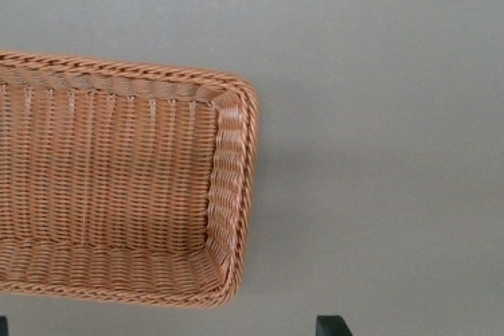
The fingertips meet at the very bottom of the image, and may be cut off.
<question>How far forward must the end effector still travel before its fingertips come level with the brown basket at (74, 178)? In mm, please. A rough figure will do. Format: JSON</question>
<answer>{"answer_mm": 400}</answer>
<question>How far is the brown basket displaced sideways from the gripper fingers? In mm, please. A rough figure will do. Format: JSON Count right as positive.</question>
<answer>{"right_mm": -123}</answer>
